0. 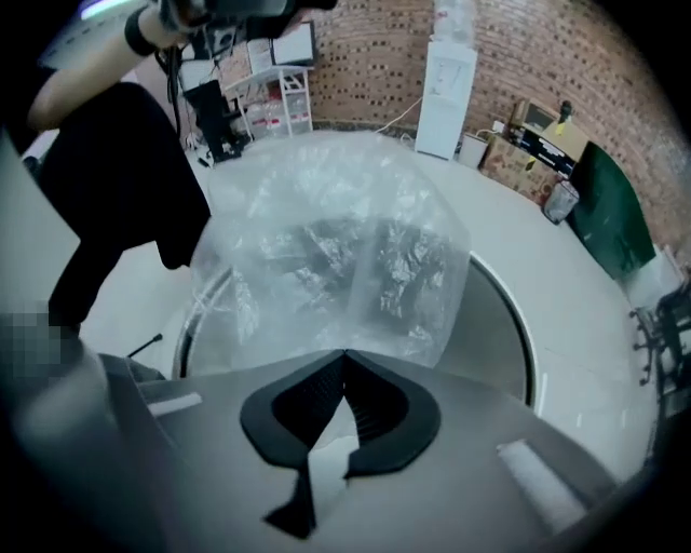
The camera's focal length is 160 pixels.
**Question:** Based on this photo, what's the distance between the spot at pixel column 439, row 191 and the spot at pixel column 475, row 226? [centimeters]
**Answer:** Roughly 26 centimeters

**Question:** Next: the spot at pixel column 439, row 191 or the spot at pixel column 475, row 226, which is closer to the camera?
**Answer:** The spot at pixel column 475, row 226

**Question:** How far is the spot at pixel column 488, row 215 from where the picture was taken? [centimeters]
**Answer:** Roughly 62 centimeters

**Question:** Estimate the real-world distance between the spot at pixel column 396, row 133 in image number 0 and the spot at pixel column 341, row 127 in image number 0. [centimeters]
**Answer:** Roughly 62 centimeters

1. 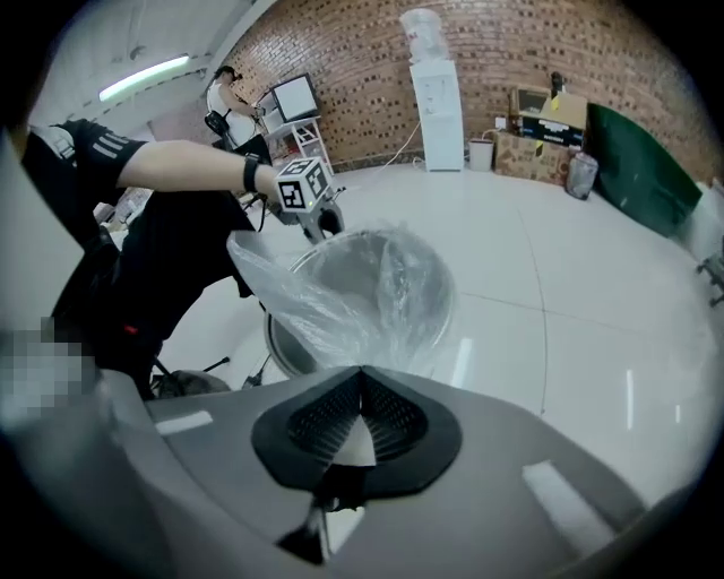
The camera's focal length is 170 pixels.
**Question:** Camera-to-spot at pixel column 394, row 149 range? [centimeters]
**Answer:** Roughly 152 centimeters

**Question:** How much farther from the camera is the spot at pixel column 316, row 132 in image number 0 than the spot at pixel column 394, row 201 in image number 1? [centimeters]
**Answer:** 53 centimeters

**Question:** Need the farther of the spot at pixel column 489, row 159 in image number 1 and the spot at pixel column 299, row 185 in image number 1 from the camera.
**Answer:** The spot at pixel column 489, row 159 in image number 1

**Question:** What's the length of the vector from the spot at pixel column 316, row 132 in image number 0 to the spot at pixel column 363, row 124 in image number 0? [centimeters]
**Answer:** Roughly 54 centimeters

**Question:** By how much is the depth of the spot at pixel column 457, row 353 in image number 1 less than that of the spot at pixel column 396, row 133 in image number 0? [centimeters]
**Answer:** 90 centimeters

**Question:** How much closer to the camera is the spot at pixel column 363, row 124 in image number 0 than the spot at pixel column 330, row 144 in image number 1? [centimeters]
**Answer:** 37 centimeters

